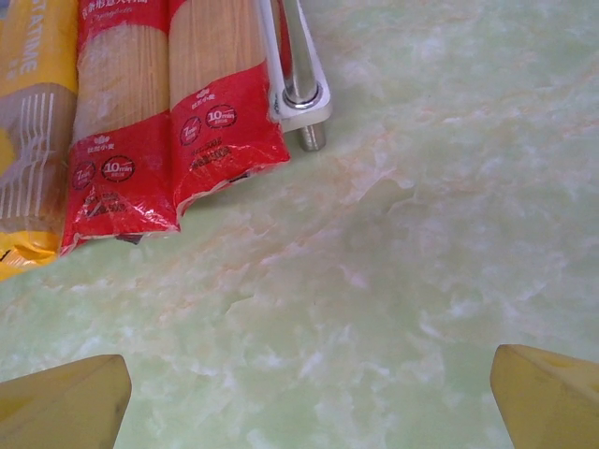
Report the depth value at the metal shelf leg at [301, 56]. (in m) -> 0.237 m.
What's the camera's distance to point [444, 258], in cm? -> 28.2 cm.
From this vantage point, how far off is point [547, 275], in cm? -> 26.5 cm.
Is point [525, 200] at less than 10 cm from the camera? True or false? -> False.
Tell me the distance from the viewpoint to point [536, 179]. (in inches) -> 11.5 in.
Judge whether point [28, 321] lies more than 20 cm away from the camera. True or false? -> True.
